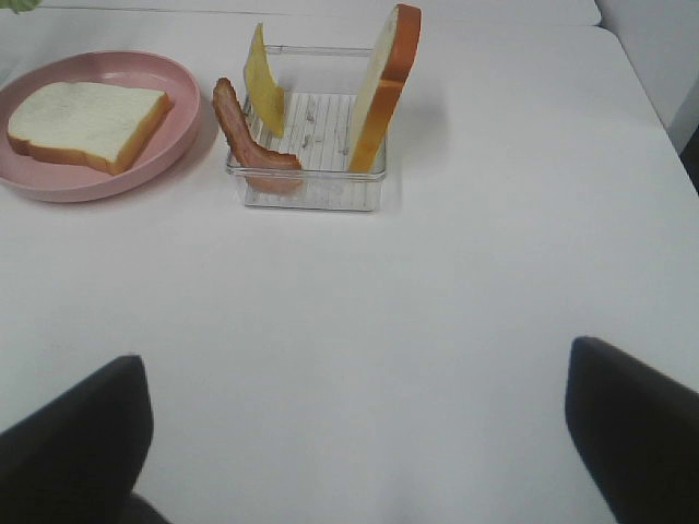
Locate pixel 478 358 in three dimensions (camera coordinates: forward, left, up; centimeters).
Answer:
(38.7, -9.2, -8.2)

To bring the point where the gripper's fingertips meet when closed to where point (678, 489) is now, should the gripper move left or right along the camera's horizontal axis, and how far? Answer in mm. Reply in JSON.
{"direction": "right", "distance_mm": 50}

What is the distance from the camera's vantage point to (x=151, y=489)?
0.332 m

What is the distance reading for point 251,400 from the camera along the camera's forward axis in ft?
1.205

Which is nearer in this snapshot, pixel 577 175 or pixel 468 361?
pixel 468 361

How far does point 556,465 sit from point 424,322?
0.125 meters

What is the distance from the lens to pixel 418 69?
62.0cm

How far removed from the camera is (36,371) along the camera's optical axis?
38.0 centimetres

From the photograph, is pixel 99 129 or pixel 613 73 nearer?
pixel 99 129

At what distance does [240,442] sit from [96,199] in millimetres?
264

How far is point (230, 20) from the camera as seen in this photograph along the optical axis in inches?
26.98

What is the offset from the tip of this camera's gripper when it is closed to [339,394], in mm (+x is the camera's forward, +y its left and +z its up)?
(249, 7, -72)

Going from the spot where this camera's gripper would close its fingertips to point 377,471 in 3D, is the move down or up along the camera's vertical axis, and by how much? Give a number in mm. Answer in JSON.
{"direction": "down", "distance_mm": 110}

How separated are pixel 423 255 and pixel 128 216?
25.5 cm

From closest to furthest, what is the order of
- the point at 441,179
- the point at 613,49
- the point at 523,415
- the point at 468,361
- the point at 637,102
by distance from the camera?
the point at 523,415 → the point at 468,361 → the point at 441,179 → the point at 637,102 → the point at 613,49

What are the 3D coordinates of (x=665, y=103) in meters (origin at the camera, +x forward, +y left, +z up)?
(0.558, -0.320, 0.141)

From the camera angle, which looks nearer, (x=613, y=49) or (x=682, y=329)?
(x=682, y=329)

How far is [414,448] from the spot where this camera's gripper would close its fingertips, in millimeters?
250

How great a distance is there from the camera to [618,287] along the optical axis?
1.406 feet

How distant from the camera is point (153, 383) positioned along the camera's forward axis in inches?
14.74

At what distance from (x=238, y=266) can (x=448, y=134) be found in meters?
0.252

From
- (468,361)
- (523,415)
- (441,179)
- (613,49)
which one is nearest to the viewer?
(523,415)

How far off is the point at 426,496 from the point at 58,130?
441 mm

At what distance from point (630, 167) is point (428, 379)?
302 millimetres

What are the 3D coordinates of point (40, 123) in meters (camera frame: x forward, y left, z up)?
(0.513, 0.287, 0.110)

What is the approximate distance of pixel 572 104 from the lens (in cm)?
58.1

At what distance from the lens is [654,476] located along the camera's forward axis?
90mm
